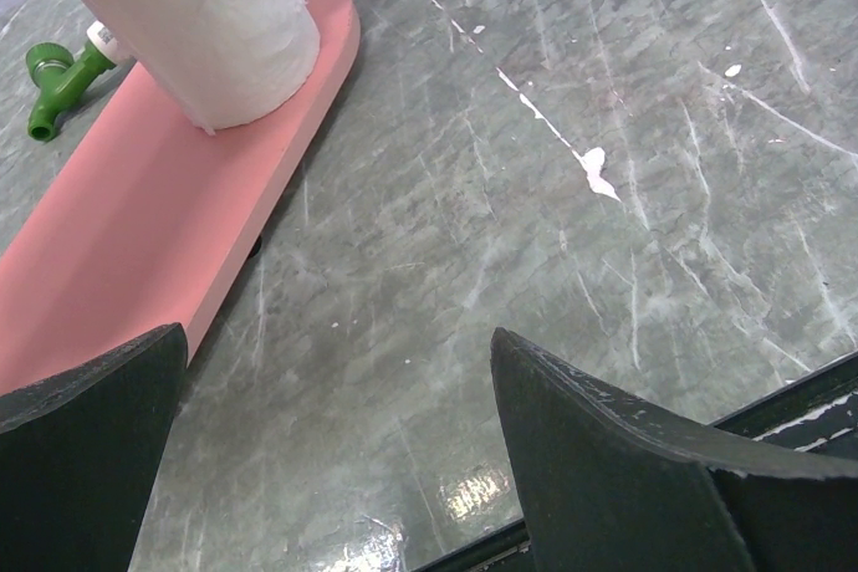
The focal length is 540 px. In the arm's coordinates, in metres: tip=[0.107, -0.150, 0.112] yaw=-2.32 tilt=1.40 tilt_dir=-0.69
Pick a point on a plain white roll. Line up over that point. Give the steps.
Plain white roll: at (218, 31)
Going straight down, the gripper lands at: (419, 428)
Gap right in the image: about -0.083 m
Gap up in the image: about 0.195 m
Image right, in the arm's axes = (cos(yaw), sin(yaw)) = (cos(-2.32), sin(-2.32)) = (-0.681, -0.732)
Image up, in the arm's axes = (-sin(yaw), cos(yaw)) = (0.732, -0.681)
Move = gap right * image right + gap up * image up = -0.083 * (-0.681, -0.732) + 0.195 * (0.732, -0.681) = (0.199, -0.072) m
New position = tip + move = (0.107, -0.150) + (0.199, -0.072) = (0.306, -0.222) m
Distance to move = sqrt(0.199^2 + (-0.072)^2) = 0.212 m
Already lined up (within 0.02 m)? 0.212 >= 0.02, so no
